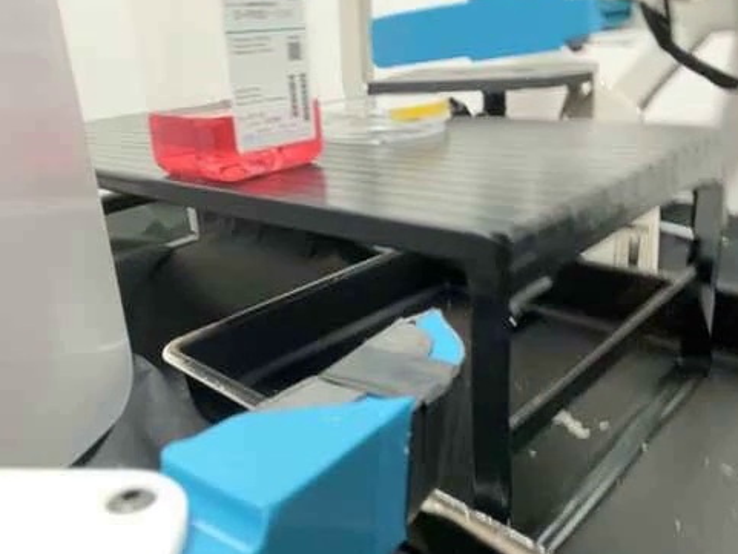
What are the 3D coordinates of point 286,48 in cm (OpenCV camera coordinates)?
(-4.2, -11.5, 34.0)

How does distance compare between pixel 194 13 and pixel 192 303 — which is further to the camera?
pixel 192 303

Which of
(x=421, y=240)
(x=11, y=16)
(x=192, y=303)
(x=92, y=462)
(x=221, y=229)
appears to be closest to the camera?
(x=421, y=240)

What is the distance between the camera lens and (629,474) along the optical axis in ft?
1.158

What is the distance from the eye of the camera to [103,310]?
385 mm

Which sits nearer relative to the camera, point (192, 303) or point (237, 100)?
point (237, 100)

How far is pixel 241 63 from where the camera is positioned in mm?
322

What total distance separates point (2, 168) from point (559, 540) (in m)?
0.302

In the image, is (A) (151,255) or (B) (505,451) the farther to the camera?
(A) (151,255)

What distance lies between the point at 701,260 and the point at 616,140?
0.356 ft

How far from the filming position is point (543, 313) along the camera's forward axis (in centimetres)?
53.0

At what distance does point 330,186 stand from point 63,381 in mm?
180

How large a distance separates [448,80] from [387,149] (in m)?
0.180

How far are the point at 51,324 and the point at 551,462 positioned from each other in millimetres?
267

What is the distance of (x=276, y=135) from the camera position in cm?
34.5

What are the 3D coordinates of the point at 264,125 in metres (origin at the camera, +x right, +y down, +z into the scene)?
(-0.052, -0.076, 0.338)

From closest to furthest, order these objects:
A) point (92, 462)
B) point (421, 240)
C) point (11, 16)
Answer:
point (421, 240) → point (11, 16) → point (92, 462)

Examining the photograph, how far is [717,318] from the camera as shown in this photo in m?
0.453

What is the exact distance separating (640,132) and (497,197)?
15.9 centimetres

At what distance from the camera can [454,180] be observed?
0.304 meters

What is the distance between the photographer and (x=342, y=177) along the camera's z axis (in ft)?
1.081

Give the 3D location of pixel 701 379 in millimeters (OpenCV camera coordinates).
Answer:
(200, 61, 429)

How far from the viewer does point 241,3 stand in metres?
0.317
